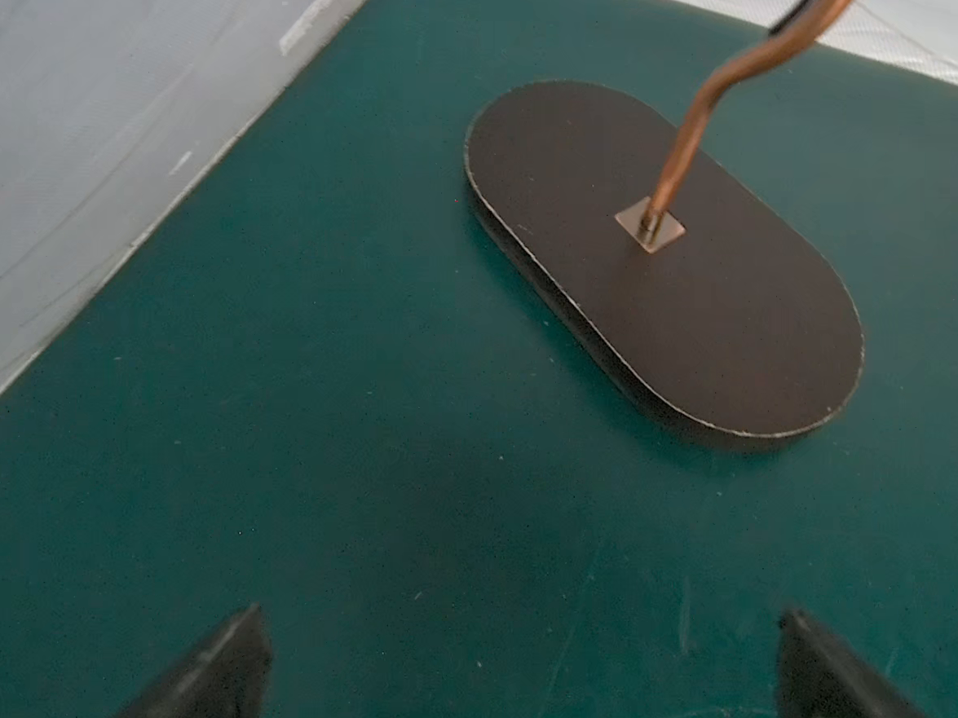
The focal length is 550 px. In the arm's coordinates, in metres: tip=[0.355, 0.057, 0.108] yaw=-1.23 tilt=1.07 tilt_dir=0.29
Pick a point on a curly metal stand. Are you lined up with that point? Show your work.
Curly metal stand: at (667, 262)
Where the gripper would land if it went straight down: (496, 687)
Gap right in the image: about 0.071 m
Gap up in the image: about 0.153 m
Image right, in the arm's axes = (cos(yaw), sin(yaw)) = (cos(-1.23), sin(-1.23)) = (0.334, -0.942)
Image up, in the arm's axes = (-sin(yaw), cos(yaw)) = (0.942, 0.334)
Move = gap right * image right + gap up * image up = 0.071 * (0.334, -0.942) + 0.153 * (0.942, 0.334) = (0.168, -0.016) m
Target = tip + move = (0.355, 0.057) + (0.168, -0.016) = (0.523, 0.041) m
Length of the move = sqrt(0.168^2 + (-0.016)^2) = 0.169 m
Lined up (within 0.02 m)? 0.169 >= 0.02, so no
